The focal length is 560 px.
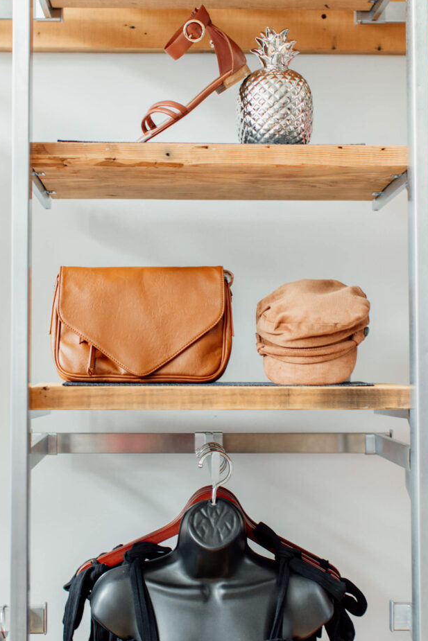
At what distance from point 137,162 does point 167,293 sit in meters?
0.23

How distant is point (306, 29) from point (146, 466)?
108 centimetres

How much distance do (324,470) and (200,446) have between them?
340 millimetres

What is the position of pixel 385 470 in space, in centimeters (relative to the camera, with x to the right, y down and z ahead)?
(40, 35, 131)

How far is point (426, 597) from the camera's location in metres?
0.89

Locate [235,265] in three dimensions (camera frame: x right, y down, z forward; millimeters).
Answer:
(51, -130, 1326)

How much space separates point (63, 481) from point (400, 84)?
1222 mm

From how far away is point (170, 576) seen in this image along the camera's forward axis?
2.97 feet

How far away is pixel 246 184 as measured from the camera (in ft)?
3.62

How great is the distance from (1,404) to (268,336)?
2.19ft

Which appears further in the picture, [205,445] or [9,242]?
[9,242]

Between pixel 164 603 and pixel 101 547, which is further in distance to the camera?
pixel 101 547

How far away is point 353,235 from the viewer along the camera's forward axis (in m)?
1.34

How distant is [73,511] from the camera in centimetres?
129

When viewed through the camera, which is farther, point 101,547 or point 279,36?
point 101,547

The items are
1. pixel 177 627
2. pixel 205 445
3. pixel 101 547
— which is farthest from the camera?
pixel 101 547

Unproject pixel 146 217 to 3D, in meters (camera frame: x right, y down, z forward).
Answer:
(-0.16, -0.24, 1.32)

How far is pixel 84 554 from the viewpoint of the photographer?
4.20ft

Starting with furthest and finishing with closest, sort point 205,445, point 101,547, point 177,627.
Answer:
point 101,547, point 205,445, point 177,627

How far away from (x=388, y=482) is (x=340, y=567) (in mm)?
225

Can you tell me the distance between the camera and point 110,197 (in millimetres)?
1245

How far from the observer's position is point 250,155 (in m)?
0.96

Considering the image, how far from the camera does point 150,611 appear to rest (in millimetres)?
874
